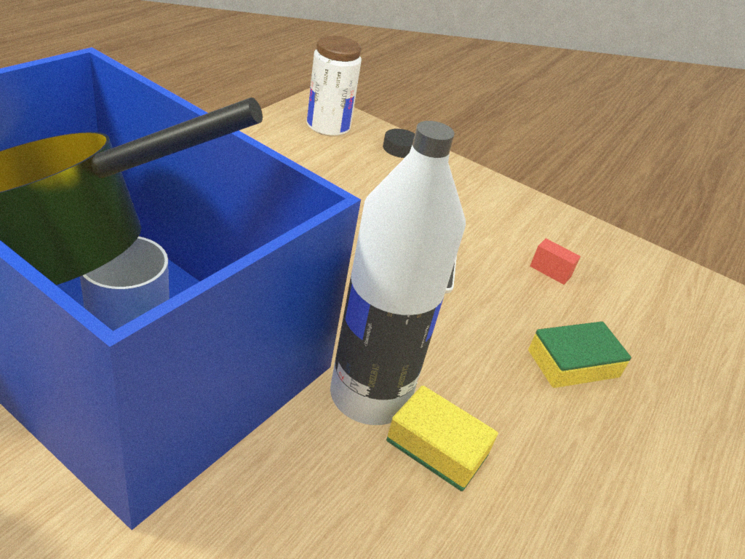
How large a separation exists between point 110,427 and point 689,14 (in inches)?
159.57

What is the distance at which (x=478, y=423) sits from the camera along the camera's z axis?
0.663 metres

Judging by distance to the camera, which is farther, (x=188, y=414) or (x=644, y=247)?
(x=644, y=247)

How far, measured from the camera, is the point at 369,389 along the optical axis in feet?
2.149

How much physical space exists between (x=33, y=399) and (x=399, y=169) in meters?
0.361

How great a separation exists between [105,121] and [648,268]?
0.759m

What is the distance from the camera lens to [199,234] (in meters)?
0.761

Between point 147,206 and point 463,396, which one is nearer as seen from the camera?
point 463,396

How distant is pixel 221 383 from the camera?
0.563 metres

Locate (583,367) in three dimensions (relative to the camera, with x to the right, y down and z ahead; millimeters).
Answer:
(237, 99, 759)

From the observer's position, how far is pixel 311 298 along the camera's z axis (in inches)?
24.37

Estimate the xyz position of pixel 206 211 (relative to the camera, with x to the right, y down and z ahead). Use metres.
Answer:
(-0.180, -0.074, 0.734)

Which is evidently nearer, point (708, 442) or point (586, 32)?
point (708, 442)

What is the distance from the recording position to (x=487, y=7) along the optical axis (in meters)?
3.518

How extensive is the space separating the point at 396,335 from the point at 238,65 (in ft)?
8.323

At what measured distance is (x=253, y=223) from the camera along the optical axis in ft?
2.275

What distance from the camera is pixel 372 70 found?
3.063 meters
